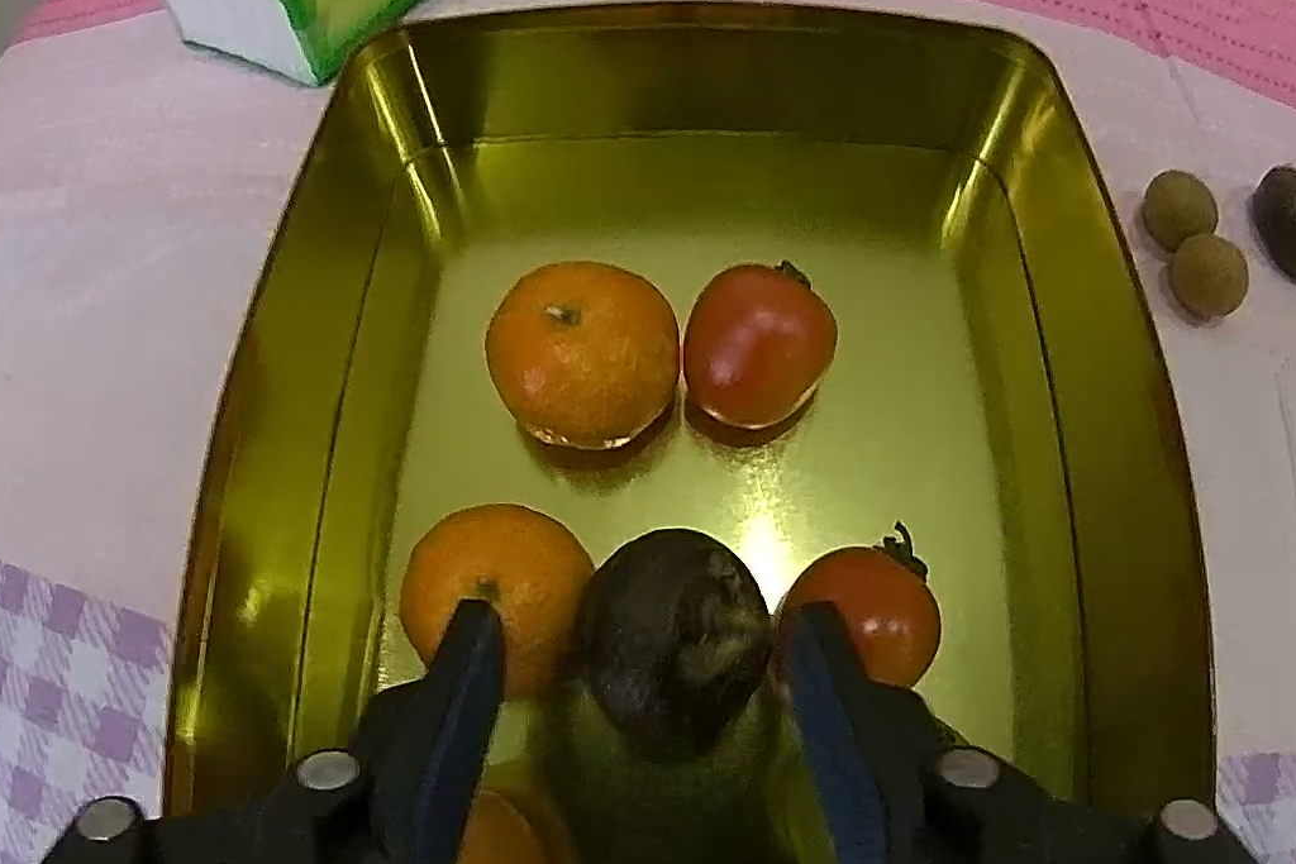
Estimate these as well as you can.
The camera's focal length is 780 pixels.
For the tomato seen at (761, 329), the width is 0.030 meters.
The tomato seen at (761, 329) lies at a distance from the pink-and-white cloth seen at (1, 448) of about 0.228 meters.
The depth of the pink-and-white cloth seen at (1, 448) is 0.182 meters.
